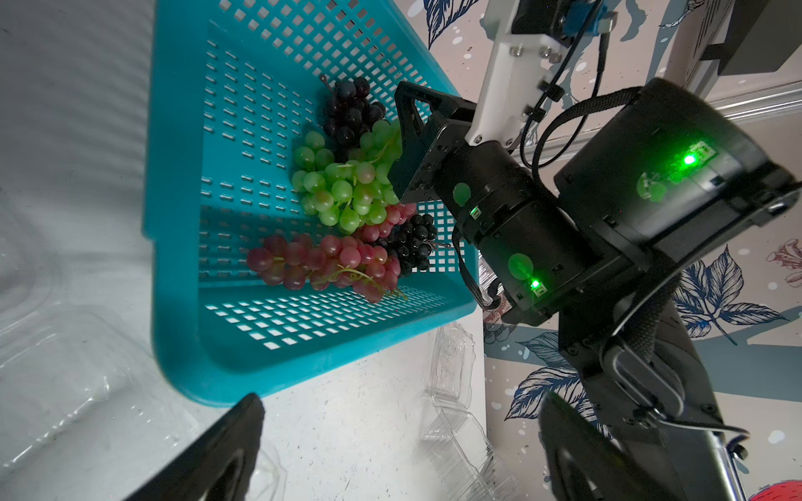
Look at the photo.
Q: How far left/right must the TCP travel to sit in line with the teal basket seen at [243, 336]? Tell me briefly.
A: Should be 8.1 cm left.
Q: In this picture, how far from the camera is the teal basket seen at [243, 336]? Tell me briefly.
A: That's 14.6 cm.
